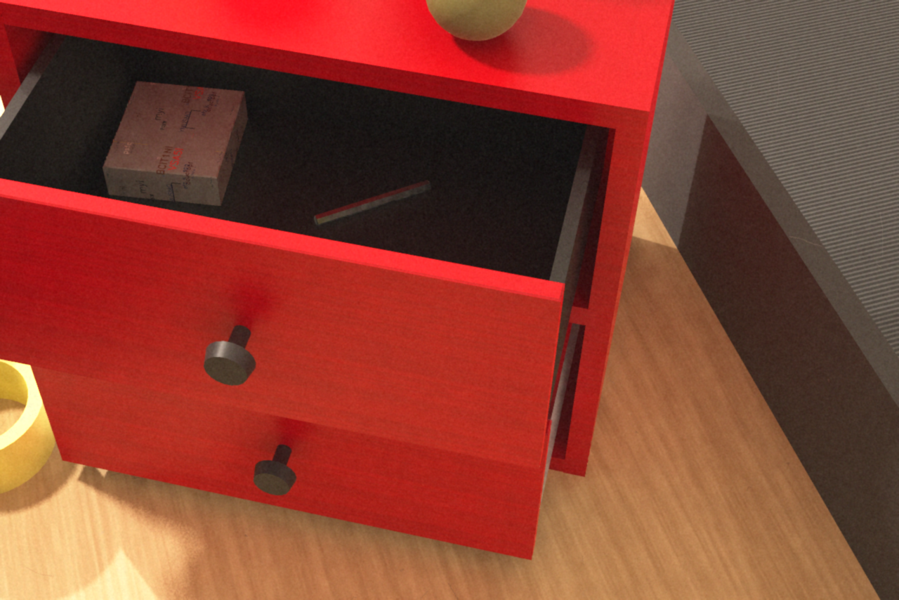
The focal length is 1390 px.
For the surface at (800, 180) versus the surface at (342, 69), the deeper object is the surface at (800, 180).
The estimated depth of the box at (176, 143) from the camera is 91 centimeters.
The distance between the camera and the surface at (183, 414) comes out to 90 centimeters.
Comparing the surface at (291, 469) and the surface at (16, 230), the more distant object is the surface at (291, 469).
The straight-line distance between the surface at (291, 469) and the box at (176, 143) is 23 centimeters.
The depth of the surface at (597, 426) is 103 centimeters.
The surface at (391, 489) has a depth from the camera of 91 centimeters.
